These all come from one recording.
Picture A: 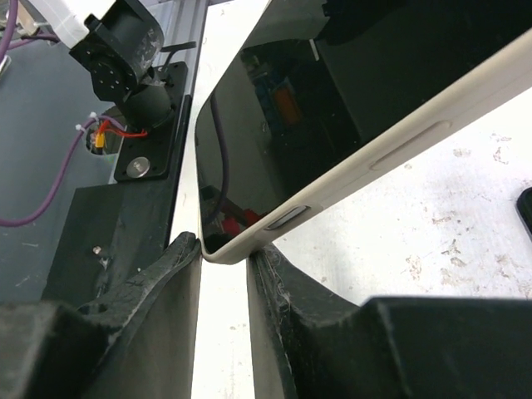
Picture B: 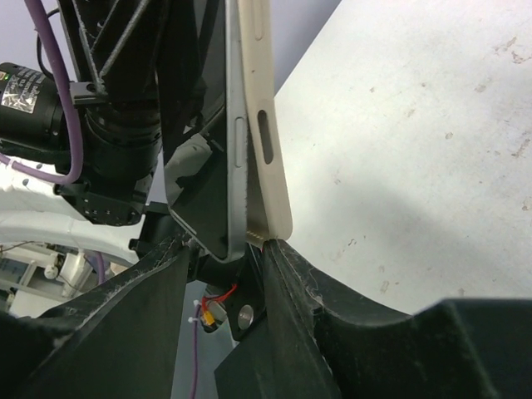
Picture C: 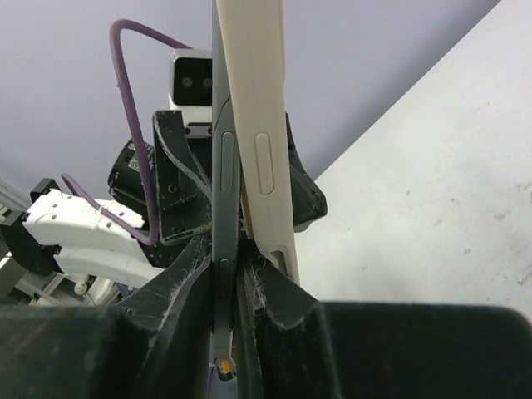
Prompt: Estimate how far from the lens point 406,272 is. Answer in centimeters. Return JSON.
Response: {"answer_cm": 42.6}

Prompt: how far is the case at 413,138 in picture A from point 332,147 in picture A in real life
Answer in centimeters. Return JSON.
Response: {"answer_cm": 1.9}

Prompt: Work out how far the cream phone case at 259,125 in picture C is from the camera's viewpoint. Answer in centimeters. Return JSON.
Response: {"answer_cm": 9.1}

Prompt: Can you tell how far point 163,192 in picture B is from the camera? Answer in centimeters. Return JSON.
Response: {"answer_cm": 71.6}

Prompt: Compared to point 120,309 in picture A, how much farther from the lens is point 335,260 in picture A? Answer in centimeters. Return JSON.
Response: {"answer_cm": 25.5}

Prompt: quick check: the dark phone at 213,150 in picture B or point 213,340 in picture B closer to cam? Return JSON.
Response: {"answer": "dark phone at 213,150 in picture B"}

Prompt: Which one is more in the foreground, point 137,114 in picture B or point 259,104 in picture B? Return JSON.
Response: {"answer": "point 259,104 in picture B"}

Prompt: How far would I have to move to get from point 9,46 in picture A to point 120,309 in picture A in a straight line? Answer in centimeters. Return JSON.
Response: {"answer_cm": 78.0}

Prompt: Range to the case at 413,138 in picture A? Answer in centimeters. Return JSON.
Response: {"answer_cm": 7.5}

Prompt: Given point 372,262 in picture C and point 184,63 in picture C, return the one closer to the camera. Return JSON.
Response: {"answer": "point 184,63 in picture C"}

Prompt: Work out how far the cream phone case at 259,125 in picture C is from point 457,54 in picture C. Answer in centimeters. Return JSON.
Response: {"answer_cm": 66.5}

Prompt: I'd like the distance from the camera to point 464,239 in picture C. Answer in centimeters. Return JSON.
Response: {"answer_cm": 39.8}

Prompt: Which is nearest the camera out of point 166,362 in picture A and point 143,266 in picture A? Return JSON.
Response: {"answer": "point 166,362 in picture A"}

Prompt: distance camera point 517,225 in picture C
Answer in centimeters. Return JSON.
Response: {"answer_cm": 36.4}

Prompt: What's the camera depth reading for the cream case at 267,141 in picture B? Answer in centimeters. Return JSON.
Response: {"answer_cm": 12.4}

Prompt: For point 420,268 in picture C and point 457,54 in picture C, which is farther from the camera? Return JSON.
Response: {"answer": "point 457,54 in picture C"}

